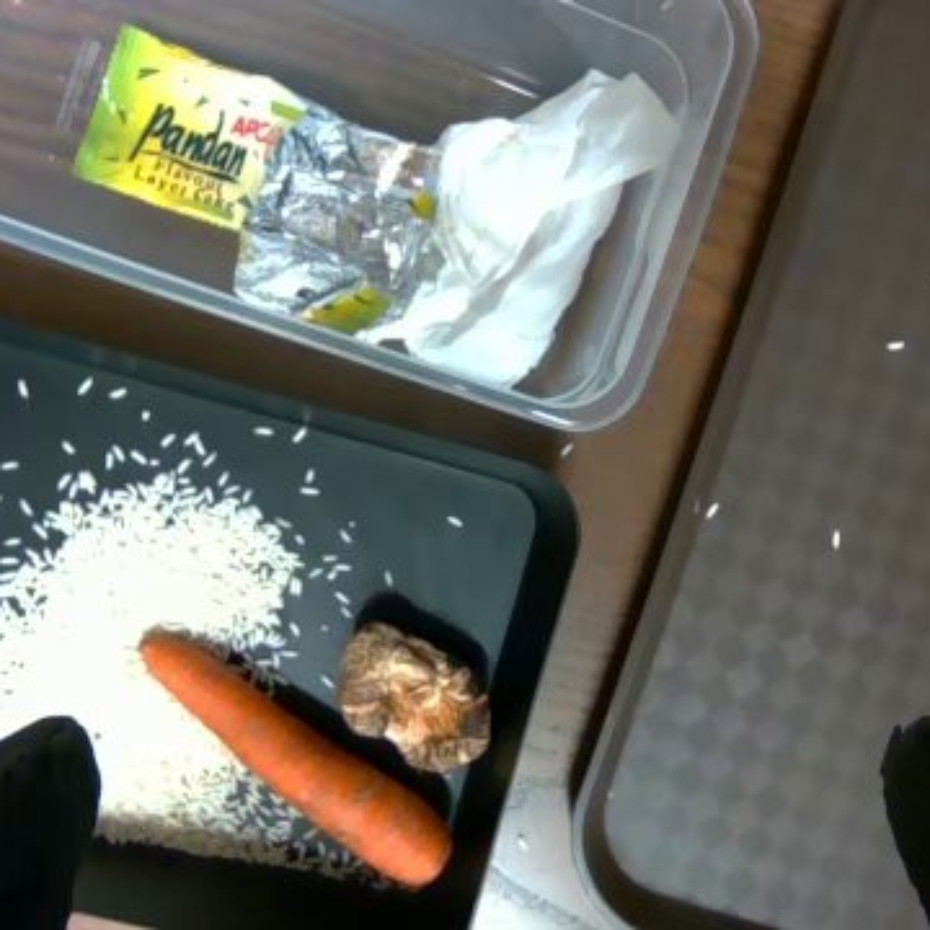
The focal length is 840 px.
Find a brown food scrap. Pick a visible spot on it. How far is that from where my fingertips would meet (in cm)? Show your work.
Where the fingertips would meet: pixel (489, 763), depth: about 9.5 cm
Brown food scrap: pixel (414, 696), depth: about 30.4 cm
Ahead = object depth - fingertip depth = 30.4 - 9.5 = 20.9 cm
Right of the fingertips: about -2.9 cm
Down from the fingertips: about 4.9 cm
Total distance = sqrt(ahead^2 + right^2 + down^2) = sqrt(20.9^2 + (-2.9)^2 + 4.9^2) = 21.7 cm
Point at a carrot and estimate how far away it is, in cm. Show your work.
Position in the image: (350, 799)
Edges: (146, 660), (444, 865)
Span in pixels = sqrt((444 - 146)^2 + (865 - 660)^2) = 362 px
Actual span: about 13.2 cm
Distance from the camera = focal length * actual span / span in pixels = 840 * 13.2 / 362 = 30.6 cm
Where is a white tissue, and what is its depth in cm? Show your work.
Position in the image: (533, 169)
Edges: (421, 358), (600, 74)
Span in pixels = sqrt((600 - 421)^2 + (358 - 74)^2) = 336 px
Actual span: about 11.4 cm
Distance from the camera = focal length * actual span / span in pixels = 840 * 11.4 / 336 = 28.5 cm
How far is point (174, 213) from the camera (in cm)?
31.3
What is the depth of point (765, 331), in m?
0.327
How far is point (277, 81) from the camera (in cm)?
31.4
